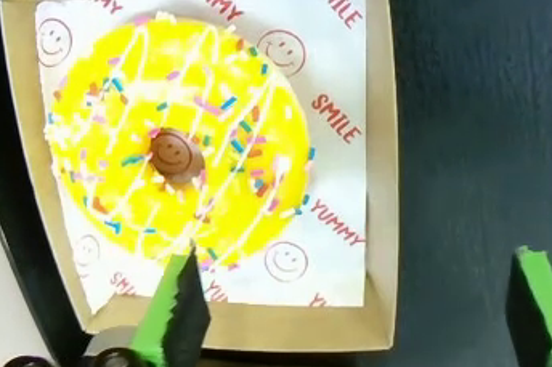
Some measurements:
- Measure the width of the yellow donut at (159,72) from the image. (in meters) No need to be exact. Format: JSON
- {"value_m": 0.09}
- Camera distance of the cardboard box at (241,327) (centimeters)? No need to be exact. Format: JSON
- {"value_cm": 22}
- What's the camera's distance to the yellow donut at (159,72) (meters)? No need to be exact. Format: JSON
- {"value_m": 0.18}
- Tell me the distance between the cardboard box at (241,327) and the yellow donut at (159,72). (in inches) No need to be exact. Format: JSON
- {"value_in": 4}
